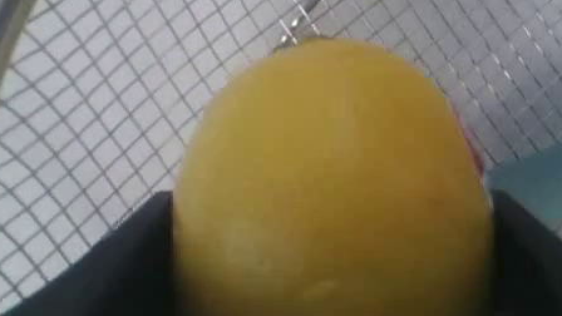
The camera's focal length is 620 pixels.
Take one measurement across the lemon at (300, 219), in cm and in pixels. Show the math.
Real span ≈ 5.1 cm
Edge pixels: (174, 219), (491, 219)
Span in the image = 491 - 174 = 317 px
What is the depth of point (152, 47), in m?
0.171
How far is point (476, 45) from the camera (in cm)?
17.8
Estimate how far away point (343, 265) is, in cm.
8.7
